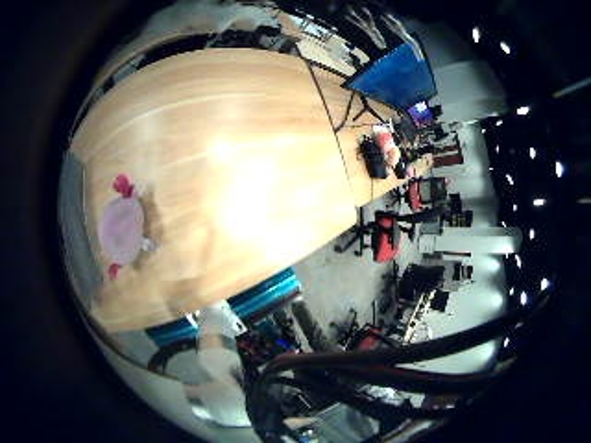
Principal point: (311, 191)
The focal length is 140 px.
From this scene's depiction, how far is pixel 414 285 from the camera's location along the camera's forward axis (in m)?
1.65

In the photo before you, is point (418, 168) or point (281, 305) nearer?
point (281, 305)

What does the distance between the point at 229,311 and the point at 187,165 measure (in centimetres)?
37.2

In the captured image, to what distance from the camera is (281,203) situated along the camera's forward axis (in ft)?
1.13

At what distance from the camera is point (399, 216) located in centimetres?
103.7

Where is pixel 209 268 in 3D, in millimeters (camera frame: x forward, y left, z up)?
(240, 213, -140)

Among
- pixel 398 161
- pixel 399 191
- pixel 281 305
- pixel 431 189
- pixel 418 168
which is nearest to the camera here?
pixel 281 305

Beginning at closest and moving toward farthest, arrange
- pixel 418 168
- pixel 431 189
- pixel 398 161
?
pixel 398 161, pixel 418 168, pixel 431 189

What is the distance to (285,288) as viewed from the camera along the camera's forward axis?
0.39 m

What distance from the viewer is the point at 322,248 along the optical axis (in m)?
1.27

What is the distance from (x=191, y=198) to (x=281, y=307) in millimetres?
405

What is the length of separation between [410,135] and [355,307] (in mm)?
2101

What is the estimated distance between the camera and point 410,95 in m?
0.59

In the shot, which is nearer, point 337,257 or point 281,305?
point 281,305

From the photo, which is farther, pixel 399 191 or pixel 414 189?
pixel 399 191

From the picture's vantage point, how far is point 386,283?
6.565 ft

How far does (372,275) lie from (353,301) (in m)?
0.46

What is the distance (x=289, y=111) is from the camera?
372 millimetres

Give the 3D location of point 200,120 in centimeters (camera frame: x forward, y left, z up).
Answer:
(23.8, 25.3, 19.3)

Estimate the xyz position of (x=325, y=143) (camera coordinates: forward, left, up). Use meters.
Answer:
(0.445, -0.059, 0.204)

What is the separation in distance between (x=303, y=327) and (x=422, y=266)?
2.16 meters

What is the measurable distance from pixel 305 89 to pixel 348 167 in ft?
1.15

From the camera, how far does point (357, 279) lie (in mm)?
1546
